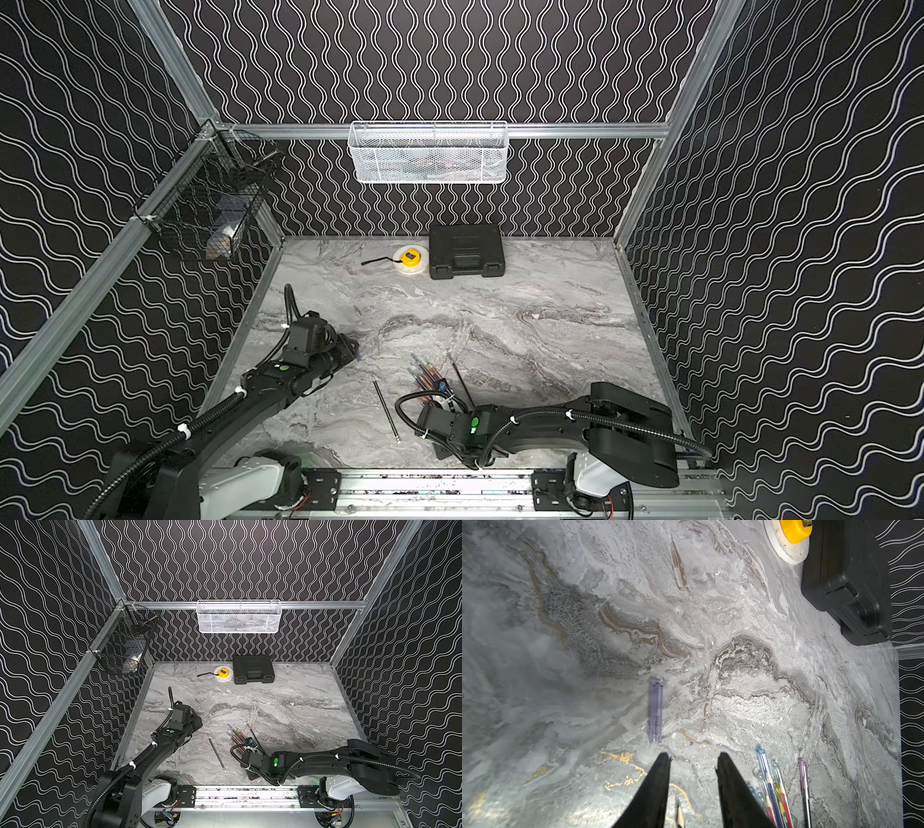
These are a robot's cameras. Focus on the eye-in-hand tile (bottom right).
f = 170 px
Distance from the fingertips to the loose purple cap @ (x=656, y=712): 7cm.
